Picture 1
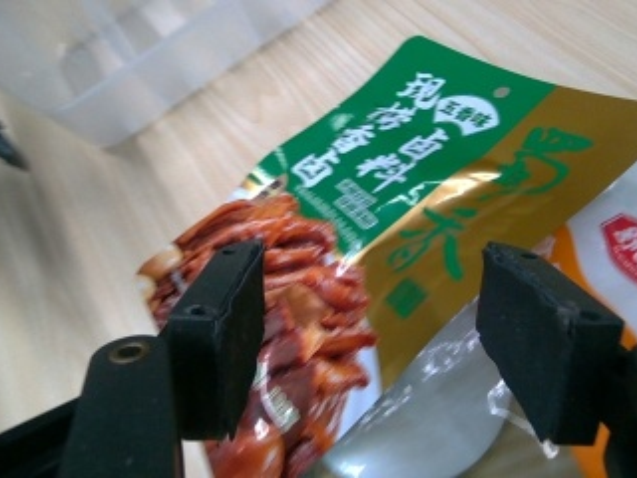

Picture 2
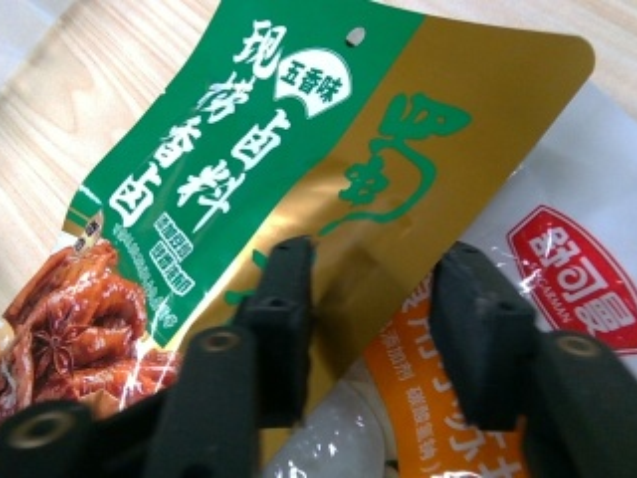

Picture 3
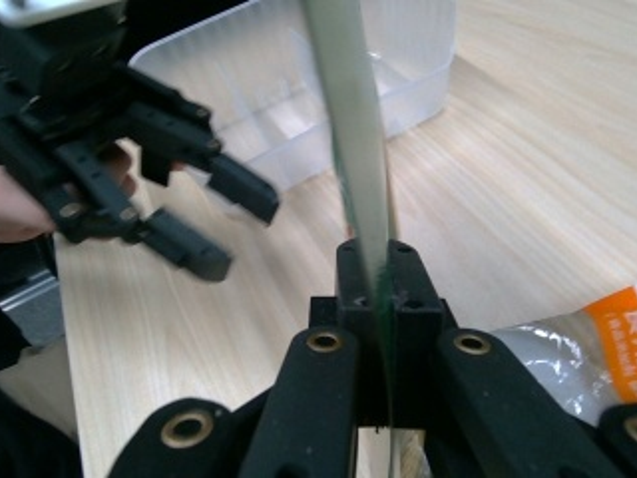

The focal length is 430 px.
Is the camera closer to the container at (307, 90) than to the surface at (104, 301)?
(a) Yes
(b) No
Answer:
(b)
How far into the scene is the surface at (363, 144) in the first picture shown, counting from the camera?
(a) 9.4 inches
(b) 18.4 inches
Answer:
(a)
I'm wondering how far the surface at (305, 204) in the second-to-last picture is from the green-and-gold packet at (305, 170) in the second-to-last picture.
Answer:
0.5 inches
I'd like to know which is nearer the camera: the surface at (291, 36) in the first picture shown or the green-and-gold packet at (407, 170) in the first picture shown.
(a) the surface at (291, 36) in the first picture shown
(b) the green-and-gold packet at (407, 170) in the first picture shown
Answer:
(b)
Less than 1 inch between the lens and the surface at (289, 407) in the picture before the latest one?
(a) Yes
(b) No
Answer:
(b)
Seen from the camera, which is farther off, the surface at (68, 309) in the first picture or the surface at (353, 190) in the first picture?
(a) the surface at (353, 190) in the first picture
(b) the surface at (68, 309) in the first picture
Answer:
(b)
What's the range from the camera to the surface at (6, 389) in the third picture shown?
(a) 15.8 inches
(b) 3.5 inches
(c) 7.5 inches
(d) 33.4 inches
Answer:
(a)
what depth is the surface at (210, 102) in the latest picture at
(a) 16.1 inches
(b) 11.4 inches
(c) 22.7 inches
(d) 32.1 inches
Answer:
(a)
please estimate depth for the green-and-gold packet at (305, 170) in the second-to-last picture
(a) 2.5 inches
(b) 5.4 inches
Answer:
(b)
